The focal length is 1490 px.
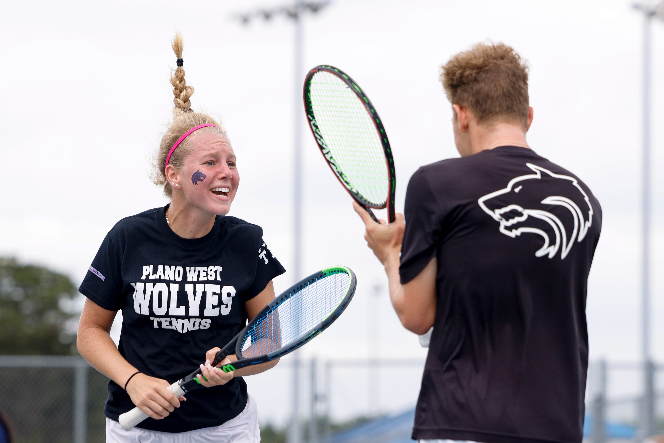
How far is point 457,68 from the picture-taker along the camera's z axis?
4914mm

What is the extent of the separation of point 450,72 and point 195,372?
5.77ft

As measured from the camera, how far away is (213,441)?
6246 millimetres

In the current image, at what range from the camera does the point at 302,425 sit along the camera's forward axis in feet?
66.6

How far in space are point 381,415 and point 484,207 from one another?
49.9 feet

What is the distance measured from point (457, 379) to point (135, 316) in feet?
6.82

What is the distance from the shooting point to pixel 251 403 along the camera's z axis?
22.0ft

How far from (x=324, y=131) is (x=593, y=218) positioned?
1.90 m

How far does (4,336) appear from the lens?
52656 millimetres

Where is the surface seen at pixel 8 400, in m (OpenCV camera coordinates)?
(-4.93, 2.73, 22.64)

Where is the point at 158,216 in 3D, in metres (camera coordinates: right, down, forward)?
(-0.76, -0.02, 6.52)

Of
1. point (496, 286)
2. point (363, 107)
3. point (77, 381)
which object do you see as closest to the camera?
point (496, 286)

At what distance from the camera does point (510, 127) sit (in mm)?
4859

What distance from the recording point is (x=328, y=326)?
6031 millimetres

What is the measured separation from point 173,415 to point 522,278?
2.25m

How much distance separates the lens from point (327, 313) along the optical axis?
6.13 meters

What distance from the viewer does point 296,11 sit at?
96.1ft

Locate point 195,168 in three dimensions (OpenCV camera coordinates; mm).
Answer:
(-584, -226, 6340)

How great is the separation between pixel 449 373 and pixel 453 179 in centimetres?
59

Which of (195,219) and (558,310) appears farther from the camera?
(195,219)

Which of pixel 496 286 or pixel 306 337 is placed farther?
pixel 306 337

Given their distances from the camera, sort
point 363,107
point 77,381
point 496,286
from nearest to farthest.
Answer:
point 496,286 → point 363,107 → point 77,381

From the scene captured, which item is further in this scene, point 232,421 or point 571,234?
point 232,421
